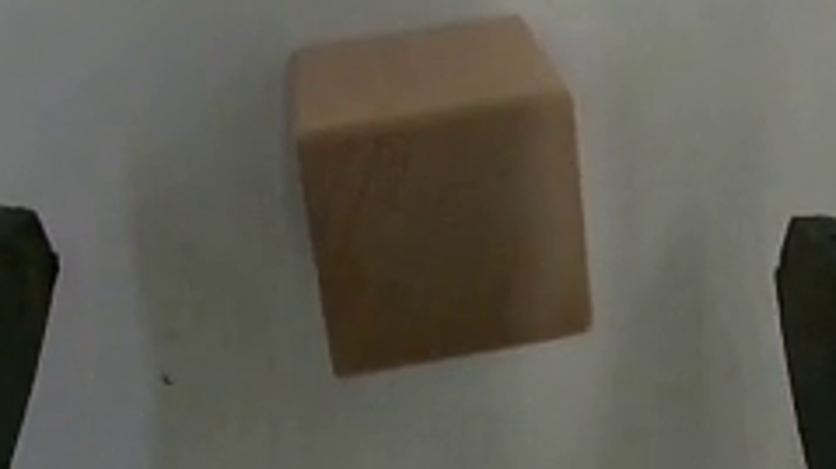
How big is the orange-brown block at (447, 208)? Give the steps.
Real size ≈ 3.8 cm
Edges: (420, 34), (470, 352)
Size in the image = √((470 - 420)² + (352 - 34)²) = 322 px
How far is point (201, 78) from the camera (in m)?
0.169
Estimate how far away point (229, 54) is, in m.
0.168
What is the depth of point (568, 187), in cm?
15.0
